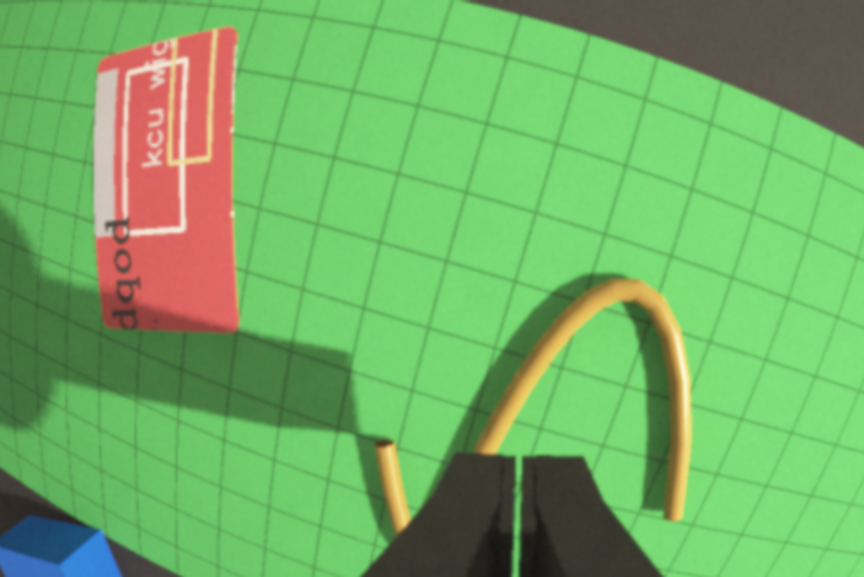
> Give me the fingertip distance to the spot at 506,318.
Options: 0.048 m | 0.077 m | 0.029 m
0.048 m
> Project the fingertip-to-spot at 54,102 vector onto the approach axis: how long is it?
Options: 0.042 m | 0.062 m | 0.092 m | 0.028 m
0.042 m
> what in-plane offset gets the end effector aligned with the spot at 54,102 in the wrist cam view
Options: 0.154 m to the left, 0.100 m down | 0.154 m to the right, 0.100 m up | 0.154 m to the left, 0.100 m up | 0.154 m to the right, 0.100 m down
0.154 m to the left, 0.100 m up
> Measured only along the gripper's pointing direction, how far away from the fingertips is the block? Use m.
0.009 m
